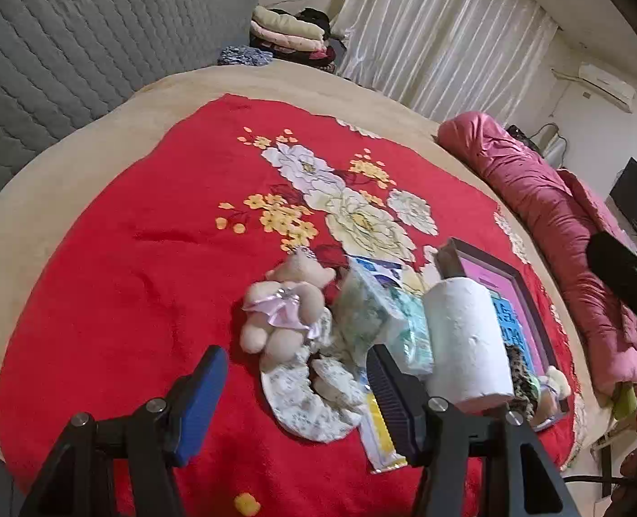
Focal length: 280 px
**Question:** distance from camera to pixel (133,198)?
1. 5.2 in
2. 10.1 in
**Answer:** 2

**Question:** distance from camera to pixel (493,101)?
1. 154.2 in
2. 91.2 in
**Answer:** 2

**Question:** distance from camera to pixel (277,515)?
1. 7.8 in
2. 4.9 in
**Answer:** 2

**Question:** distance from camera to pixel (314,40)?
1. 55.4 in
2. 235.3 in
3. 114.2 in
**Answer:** 1

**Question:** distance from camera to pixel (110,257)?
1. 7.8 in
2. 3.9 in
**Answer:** 1

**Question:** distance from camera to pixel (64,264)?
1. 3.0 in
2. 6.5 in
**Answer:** 2

